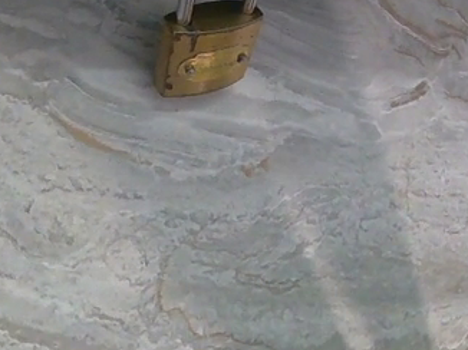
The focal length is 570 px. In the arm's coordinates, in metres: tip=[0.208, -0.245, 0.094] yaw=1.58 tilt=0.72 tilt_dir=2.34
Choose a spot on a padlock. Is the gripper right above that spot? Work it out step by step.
Padlock: pixel (208, 50)
Where the gripper would land: (73, 248)
Error right in the image ≈ 0.032 m
Error up in the image ≈ 0.056 m
Image right, in the arm's axes = (cos(yaw), sin(yaw)) = (cos(1.58), sin(1.58)) = (-0.009, 1.000)
Image up, in the arm's axes = (-sin(yaw), cos(yaw)) = (-1.000, -0.009)
Move = error right * image right + error up * image up = 0.032 * (-0.009, 1.000) + 0.056 * (-1.000, -0.009) = (-0.056, 0.031) m
Goal = tip + move = (0.208, -0.245) + (-0.056, 0.031) = (0.152, -0.214) m
Distance to move = sqrt((-0.056)^2 + 0.031^2) = 0.064 m
Lined up (within 0.02 m)? 0.064 >= 0.02, so no
